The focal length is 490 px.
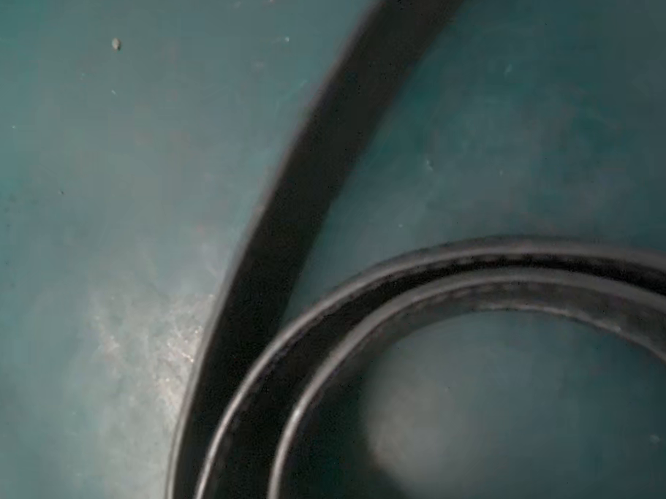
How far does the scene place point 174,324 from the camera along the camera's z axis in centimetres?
13.7

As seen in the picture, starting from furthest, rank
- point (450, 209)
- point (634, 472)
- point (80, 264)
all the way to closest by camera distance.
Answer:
point (80, 264) > point (450, 209) > point (634, 472)

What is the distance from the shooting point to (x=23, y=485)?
13.8cm

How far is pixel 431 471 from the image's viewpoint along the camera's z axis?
4.54 inches

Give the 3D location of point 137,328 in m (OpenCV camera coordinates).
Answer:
(-0.059, 0.022, 0.140)

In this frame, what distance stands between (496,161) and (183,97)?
0.092 metres

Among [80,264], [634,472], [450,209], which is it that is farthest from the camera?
[80,264]

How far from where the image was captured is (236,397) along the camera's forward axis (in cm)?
11.4

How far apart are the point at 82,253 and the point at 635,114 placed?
5.97 inches

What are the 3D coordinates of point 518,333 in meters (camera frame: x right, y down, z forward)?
(0.041, 0.018, 0.118)

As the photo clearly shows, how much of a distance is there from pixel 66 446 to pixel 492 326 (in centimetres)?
12.7

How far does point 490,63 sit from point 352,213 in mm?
47

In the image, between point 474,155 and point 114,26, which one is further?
point 114,26

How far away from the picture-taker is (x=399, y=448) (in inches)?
4.64

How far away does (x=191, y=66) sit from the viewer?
0.155 meters

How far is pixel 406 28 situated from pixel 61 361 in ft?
0.442

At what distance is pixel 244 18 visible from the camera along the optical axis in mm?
153

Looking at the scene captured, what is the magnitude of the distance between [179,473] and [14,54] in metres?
0.158

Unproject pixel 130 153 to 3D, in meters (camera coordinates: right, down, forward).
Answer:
(-0.065, -0.029, 0.153)

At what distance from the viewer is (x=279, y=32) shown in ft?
0.491

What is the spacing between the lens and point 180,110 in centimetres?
15.2

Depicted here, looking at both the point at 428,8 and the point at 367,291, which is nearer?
the point at 367,291

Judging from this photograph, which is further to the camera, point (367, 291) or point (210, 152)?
point (210, 152)
